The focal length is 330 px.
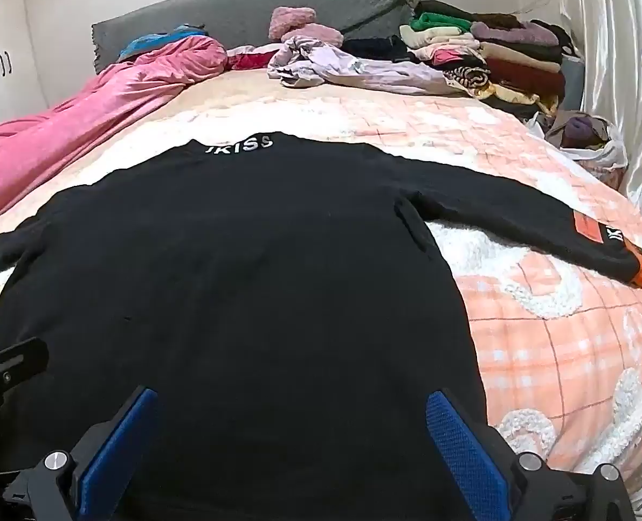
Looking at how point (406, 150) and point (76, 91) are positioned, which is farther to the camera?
point (76, 91)

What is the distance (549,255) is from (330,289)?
21.8cm

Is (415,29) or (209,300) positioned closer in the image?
(209,300)

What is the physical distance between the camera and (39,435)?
136mm

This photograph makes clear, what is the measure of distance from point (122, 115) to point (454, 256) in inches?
38.17

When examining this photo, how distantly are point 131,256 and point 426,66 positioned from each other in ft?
4.820

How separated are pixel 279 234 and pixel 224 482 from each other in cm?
19.4

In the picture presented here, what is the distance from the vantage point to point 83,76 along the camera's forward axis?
1.844 m

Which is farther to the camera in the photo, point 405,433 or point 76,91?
point 76,91

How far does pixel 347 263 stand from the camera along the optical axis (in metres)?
0.246

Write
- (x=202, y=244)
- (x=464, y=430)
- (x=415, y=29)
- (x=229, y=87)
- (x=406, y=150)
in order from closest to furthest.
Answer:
1. (x=464, y=430)
2. (x=202, y=244)
3. (x=406, y=150)
4. (x=229, y=87)
5. (x=415, y=29)

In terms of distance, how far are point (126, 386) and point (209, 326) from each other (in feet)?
0.226

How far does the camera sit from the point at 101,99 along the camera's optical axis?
0.727m

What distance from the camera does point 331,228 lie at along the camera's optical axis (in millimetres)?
279

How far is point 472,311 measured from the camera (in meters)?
0.220

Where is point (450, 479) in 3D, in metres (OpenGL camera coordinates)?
(0.072, -0.113, -0.137)

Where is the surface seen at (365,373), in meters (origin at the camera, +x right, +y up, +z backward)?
(0.027, -0.064, -0.182)

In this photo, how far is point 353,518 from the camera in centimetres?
12.7

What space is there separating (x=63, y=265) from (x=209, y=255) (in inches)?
6.28

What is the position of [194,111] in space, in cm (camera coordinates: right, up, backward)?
(-30.5, 38.5, -72.9)

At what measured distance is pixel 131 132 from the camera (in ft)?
2.376

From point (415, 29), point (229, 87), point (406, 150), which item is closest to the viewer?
point (406, 150)

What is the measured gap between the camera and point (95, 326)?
0.202m
